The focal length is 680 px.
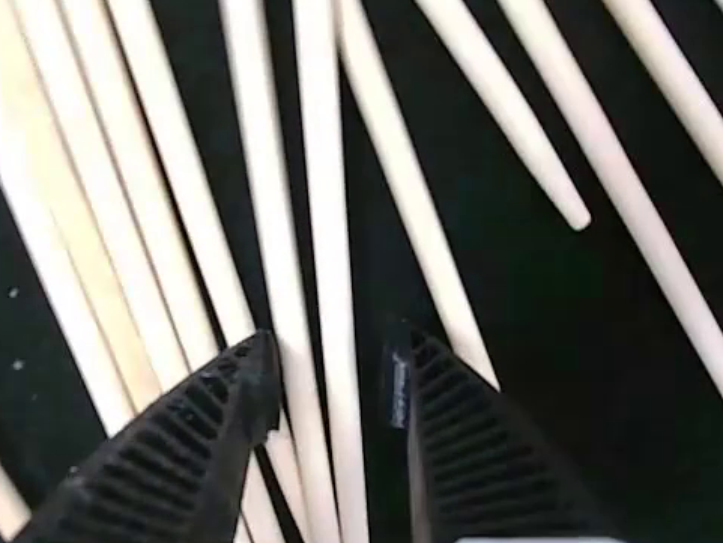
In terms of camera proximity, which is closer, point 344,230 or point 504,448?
point 504,448

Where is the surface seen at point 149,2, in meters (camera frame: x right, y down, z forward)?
(-0.034, -0.043, 0.107)

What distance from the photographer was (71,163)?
0.366ft

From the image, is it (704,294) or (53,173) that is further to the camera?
(704,294)

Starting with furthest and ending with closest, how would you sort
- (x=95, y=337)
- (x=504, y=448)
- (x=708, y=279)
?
(x=708, y=279) → (x=95, y=337) → (x=504, y=448)

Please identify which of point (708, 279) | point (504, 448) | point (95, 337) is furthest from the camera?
point (708, 279)

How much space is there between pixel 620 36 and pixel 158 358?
100mm

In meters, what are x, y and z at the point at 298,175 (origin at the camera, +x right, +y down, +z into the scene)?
(-0.011, -0.017, 0.120)

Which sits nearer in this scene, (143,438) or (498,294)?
(143,438)

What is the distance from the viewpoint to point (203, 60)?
111 mm

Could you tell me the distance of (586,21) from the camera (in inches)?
4.74

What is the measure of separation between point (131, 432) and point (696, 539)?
0.433 ft

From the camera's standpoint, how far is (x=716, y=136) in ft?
0.43

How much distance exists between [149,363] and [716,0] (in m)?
0.12

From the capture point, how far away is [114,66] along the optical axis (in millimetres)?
108

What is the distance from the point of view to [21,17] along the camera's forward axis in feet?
0.34

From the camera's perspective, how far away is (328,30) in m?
0.11

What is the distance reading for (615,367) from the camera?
143 mm

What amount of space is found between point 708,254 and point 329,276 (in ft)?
0.25

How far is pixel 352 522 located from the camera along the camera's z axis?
141 millimetres

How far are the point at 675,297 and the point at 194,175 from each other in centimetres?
9.6

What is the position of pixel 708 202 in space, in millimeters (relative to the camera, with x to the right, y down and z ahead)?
(67, -13, 135)

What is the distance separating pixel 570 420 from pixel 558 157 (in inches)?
2.18
